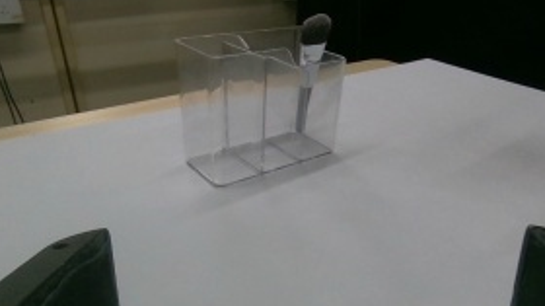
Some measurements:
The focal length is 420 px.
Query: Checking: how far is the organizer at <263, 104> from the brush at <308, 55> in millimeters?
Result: 52
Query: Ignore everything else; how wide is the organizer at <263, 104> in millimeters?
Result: 135
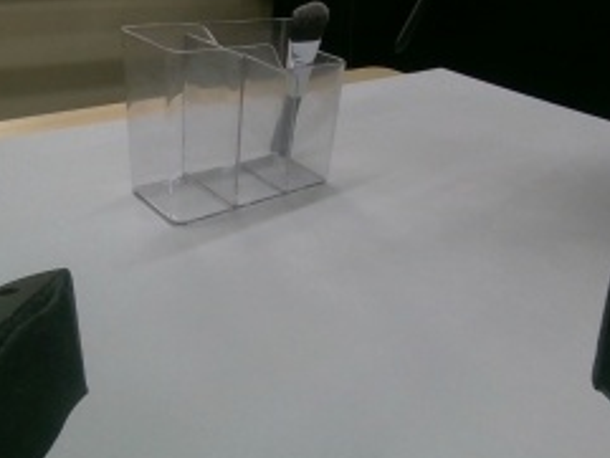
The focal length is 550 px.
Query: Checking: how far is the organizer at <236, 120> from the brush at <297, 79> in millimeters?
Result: 47
